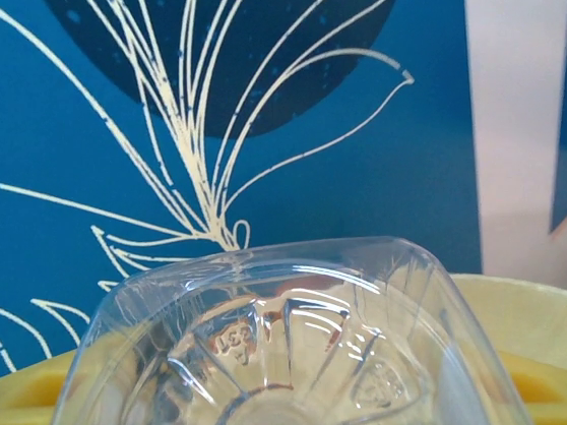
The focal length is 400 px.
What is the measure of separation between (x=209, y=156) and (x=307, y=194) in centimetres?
5.8

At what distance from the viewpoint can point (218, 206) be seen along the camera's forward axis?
0.176m

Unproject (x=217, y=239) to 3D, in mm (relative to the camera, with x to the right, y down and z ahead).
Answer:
(-30, 12, 182)

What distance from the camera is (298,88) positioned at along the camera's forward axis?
0.175 m

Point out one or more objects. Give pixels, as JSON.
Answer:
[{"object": "clear bottle", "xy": [285, 349]}]

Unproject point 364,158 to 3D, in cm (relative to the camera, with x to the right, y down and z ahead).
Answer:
(4.3, -2.9, 21.4)

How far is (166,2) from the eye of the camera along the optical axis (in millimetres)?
133

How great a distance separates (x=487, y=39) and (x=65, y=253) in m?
0.248

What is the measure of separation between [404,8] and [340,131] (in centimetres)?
6.7

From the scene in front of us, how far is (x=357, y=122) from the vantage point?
0.661 feet

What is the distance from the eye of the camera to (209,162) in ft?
0.542

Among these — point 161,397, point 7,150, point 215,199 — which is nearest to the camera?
point 161,397

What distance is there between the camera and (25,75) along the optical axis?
120mm

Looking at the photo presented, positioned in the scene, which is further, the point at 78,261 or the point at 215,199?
the point at 215,199

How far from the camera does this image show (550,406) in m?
0.059

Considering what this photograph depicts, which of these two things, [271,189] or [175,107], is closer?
[175,107]

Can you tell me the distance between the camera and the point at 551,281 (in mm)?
460
